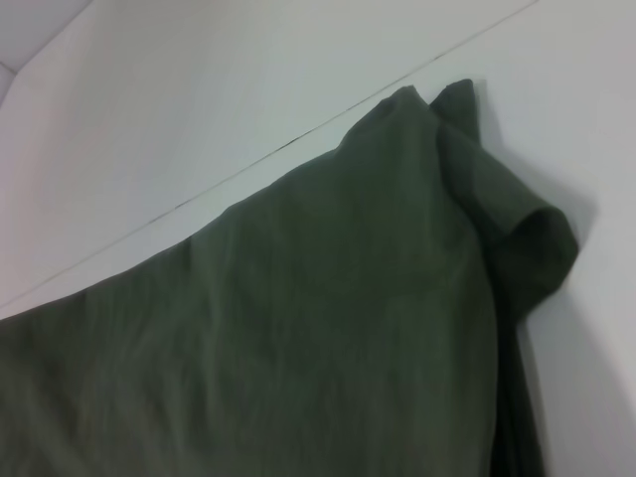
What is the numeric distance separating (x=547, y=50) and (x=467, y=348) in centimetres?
16.9

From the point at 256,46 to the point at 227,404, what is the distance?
0.35 metres

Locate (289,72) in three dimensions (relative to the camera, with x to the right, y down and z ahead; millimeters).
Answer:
(-27, -137, 488)

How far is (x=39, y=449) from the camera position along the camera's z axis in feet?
1.36

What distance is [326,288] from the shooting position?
1.045 ft

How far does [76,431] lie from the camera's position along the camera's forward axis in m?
0.40

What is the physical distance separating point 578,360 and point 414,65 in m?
0.23

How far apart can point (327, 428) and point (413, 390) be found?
0.153 ft

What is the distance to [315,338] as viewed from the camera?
0.31 meters

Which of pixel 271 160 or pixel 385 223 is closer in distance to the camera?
pixel 385 223

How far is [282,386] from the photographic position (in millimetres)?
303

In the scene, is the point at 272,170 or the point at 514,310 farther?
the point at 272,170

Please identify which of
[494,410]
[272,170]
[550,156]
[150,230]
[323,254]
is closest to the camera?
[494,410]

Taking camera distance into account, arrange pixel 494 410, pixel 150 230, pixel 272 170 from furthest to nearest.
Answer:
pixel 150 230
pixel 272 170
pixel 494 410

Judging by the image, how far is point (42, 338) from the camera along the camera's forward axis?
50.2 centimetres

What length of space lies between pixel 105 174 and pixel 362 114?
13.48 inches

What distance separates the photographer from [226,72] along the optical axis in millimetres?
566

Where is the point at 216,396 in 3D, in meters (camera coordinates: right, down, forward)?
(-0.059, 0.084, 0.330)

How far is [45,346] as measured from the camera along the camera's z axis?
1.611ft

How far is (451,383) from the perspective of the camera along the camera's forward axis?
24.4cm

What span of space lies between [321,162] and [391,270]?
105 millimetres

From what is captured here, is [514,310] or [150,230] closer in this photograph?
[514,310]

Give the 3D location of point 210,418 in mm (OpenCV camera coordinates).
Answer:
(-61, 95, 325)
